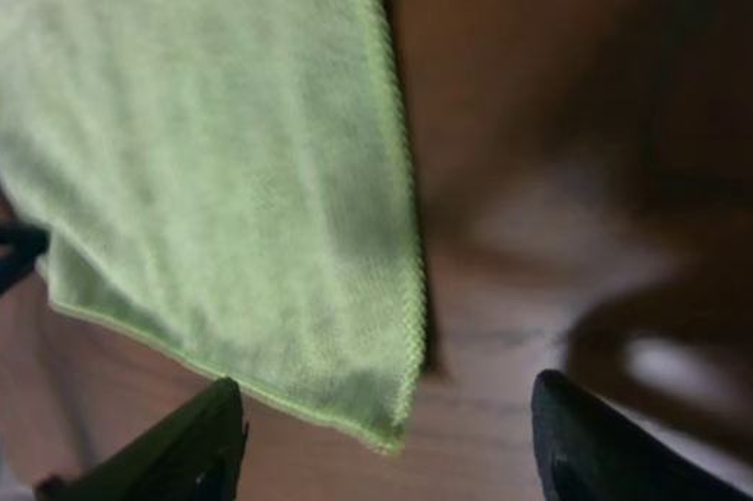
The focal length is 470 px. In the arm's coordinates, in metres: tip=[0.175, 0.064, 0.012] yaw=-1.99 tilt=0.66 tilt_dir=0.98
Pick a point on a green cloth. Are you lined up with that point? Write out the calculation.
Green cloth: pixel (192, 102)
Spot straight below the gripper: (451, 347)
Offset right in the image ≈ -0.101 m
Offset up in the image ≈ 0.056 m
Image right, in the arm's axes = (cos(yaw), sin(yaw)) = (cos(-1.99), sin(-1.99)) = (-0.407, -0.913)
Image up, in the arm's axes = (-sin(yaw), cos(yaw)) = (0.913, -0.407)
Move = offset right × image right + offset up × image up = -0.101 × (-0.407, -0.913) + 0.056 × (0.913, -0.407) = (0.092, 0.069) m
Target = tip + move = (0.175, 0.064) + (0.092, 0.069) = (0.267, 0.133) m
Length of the move = √(0.092² + 0.069²) = 0.115 m
Lined up (within 0.02 m)? 0.115 ≥ 0.02, so no
